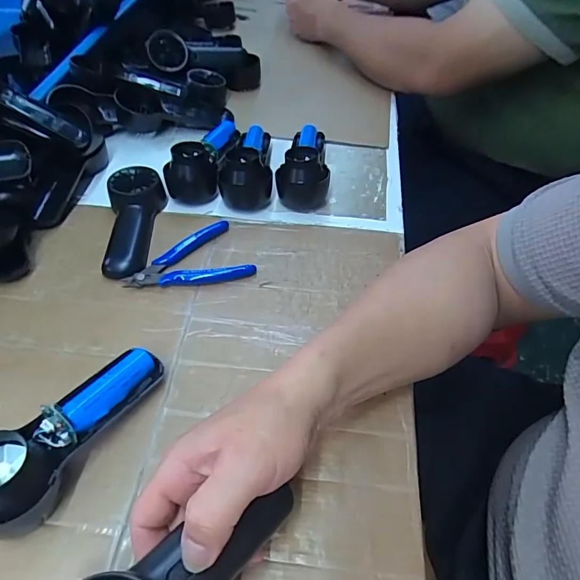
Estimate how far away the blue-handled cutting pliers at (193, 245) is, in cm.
42.0
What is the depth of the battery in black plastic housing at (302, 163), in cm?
50.5
